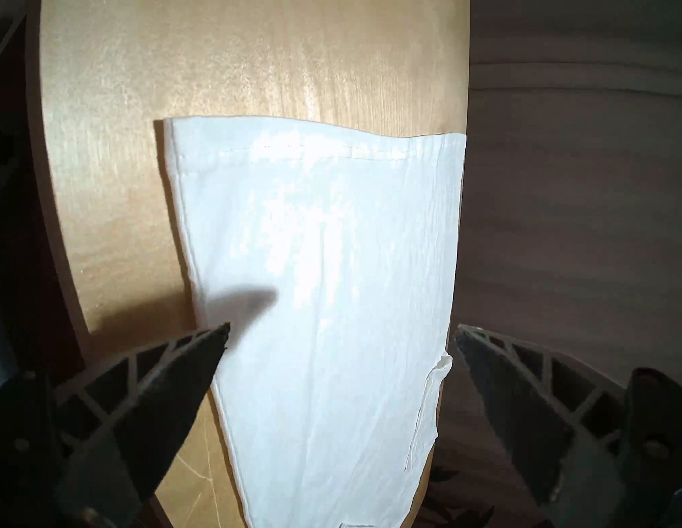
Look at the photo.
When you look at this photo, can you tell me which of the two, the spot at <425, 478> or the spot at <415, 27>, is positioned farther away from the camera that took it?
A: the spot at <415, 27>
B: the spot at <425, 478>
B
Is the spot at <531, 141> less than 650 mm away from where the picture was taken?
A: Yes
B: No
B
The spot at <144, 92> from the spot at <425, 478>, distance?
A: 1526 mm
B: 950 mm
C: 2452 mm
B
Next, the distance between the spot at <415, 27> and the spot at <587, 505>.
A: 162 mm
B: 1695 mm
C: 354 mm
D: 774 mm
C
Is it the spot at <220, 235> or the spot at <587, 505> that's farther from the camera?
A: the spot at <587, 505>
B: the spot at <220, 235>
B
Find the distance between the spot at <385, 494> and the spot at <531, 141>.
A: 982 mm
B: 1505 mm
A
